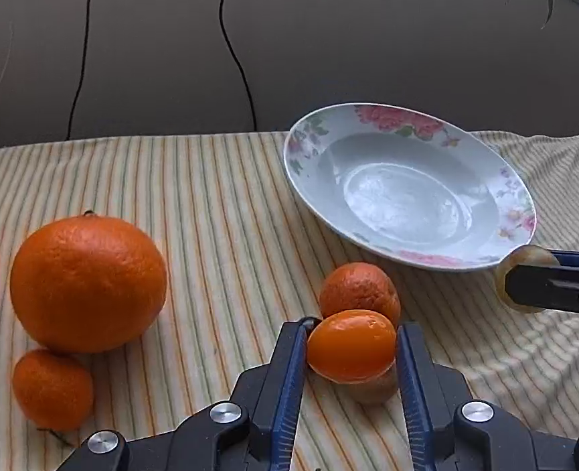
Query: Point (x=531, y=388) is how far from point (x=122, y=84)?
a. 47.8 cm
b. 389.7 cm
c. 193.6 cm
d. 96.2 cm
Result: a
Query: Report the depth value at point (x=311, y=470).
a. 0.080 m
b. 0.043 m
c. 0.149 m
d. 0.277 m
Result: c
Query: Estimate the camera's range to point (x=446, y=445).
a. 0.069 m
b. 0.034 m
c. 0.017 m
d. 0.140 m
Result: a
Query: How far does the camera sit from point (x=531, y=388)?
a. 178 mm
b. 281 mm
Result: a
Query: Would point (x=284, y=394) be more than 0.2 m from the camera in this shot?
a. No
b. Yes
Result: a
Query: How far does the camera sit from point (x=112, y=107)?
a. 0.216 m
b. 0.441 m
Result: b
